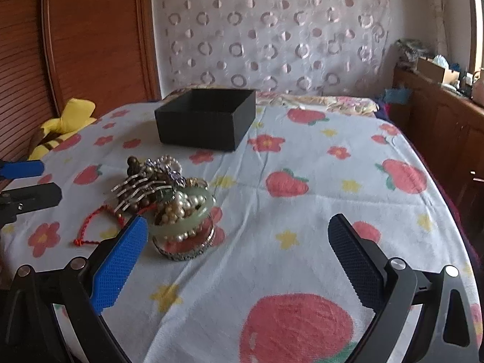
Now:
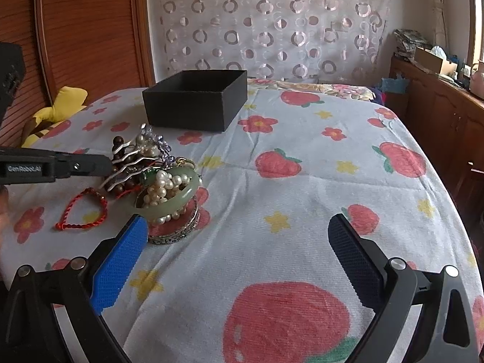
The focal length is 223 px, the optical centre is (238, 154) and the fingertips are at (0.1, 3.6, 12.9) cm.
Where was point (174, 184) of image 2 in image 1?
[192, 205]
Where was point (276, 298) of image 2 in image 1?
[286, 308]
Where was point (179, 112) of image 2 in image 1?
[191, 131]
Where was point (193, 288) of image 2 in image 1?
[211, 300]
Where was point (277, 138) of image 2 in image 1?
[286, 157]
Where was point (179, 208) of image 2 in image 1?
[195, 226]
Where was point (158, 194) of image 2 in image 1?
[176, 214]
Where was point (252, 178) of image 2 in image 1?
[263, 198]
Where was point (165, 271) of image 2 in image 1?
[184, 285]
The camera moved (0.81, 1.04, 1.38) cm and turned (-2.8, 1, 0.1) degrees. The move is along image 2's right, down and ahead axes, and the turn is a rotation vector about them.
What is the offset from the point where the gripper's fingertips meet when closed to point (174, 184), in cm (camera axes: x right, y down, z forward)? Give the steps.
In image 1: (192, 205)
Lens distortion: small
With the camera's turn undone = (192, 205) rotated by (2.8, -1, -0.1) degrees = (188, 194)
Disparity in x = 188 - 174 = 14 px
Pixels from centre = 188 - 238 = -50 px
Depth = (focal length · move right - pixels from centre · move ahead) / disparity = (223 · 0.81 - (-50) · 1.38) / 14 = (180.63 - (-69)) / 14 = 249.63 / 14 = 17.8 cm
Right of the camera ≈ -5.3 cm
Down from the camera ≈ 2.5 cm
From the fingertips = (right, down, depth) - fingertips = (-5.3, 2.5, 17.8) - (0.1, 3.6, 12.9) = (-5.4, -1.1, 4.9) cm
Between the fingers? no
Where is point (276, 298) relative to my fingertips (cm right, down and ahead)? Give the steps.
In image 1: (286, 308)
Lens distortion: too large to triangulate
Depth by eye ≈ 11.8 cm
Right of the camera ≈ 2.4 cm
Down from the camera ≈ 9.1 cm
From the fingertips = (right, down, depth) - fingertips = (2.4, 9.1, 11.8) - (0.1, 3.6, 12.9) = (2.3, 5.5, -1.1) cm
Between the fingers? no
